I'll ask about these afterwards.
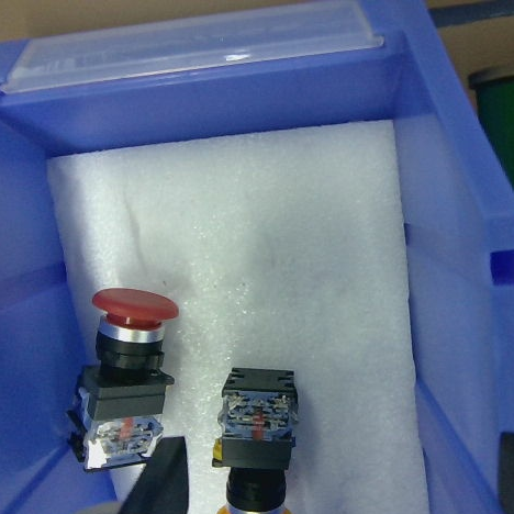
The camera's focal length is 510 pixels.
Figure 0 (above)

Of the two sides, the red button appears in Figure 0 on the left.
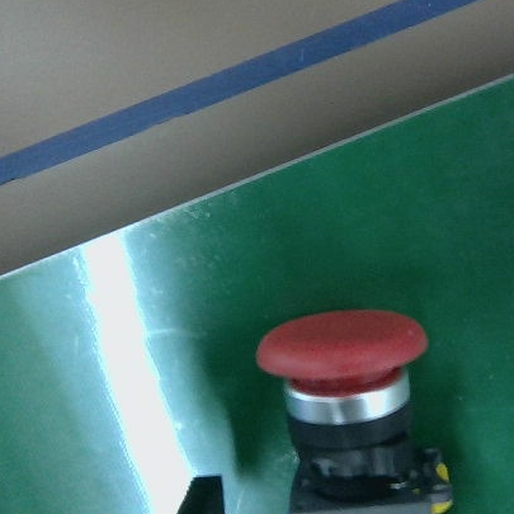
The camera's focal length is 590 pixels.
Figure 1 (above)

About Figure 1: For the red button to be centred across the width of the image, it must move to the left.
